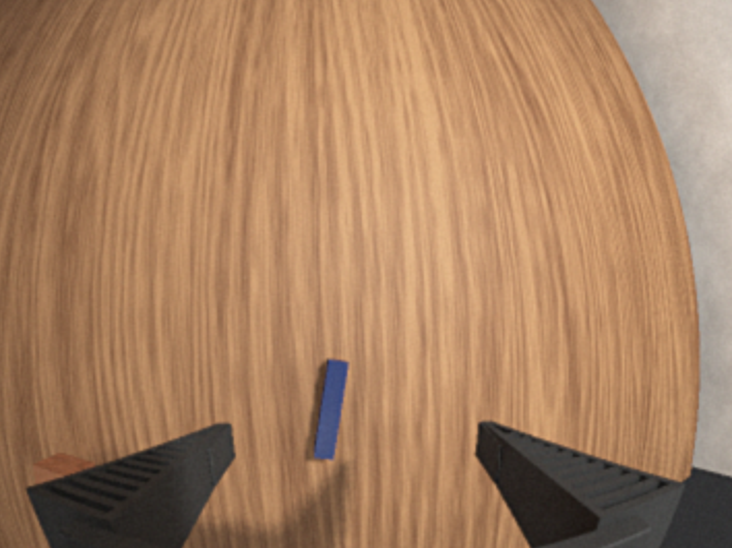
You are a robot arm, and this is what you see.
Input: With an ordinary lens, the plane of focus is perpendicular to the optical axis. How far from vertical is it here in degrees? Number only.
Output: 76
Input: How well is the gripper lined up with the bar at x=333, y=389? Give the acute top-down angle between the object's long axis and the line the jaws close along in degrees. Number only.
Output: 81
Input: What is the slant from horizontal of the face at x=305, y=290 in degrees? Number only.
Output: 0
